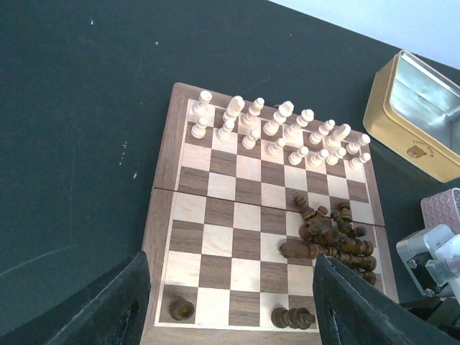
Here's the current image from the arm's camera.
Determine if the end effector, advanced 39 cm along its pointing direction, would still be short of the board at (231, 211). Write 1 for yes and 0 for no.
0

